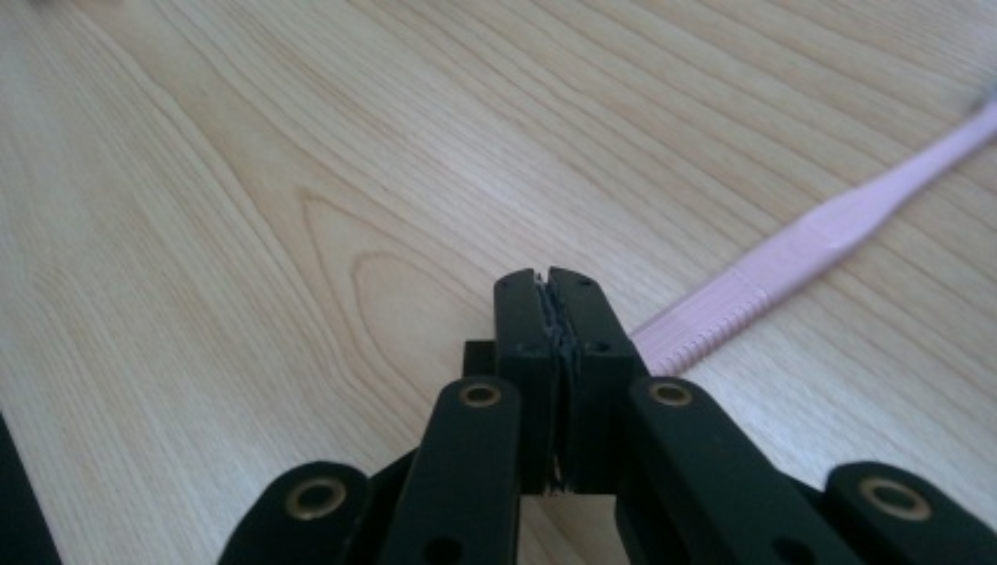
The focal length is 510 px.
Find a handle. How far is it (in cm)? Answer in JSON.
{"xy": [753, 288], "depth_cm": 11.6}
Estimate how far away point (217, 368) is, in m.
0.13
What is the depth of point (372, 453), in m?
0.12
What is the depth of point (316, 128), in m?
0.16
